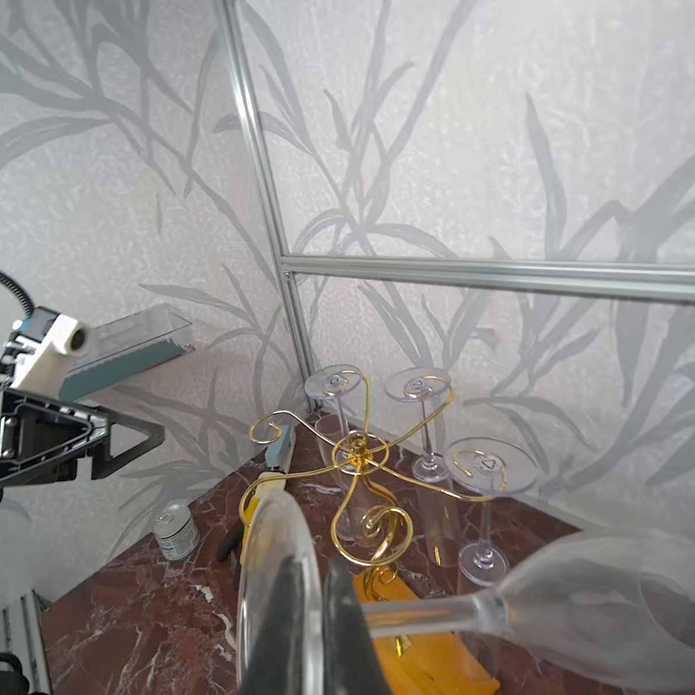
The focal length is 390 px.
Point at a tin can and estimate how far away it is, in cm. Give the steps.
Position in the image: (173, 529)
Opposite edges: (164, 508), (186, 555)
Size in the image = sqrt((186 - 164)**2 + (555 - 508)**2) = 52 px
Physical size ~ 9.5 cm
Distance = focal length * physical size / size in the image = 390 * 9.5 / 52 = 71.2 cm
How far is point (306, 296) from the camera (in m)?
0.977
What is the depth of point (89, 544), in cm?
80.9
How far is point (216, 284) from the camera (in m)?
0.889
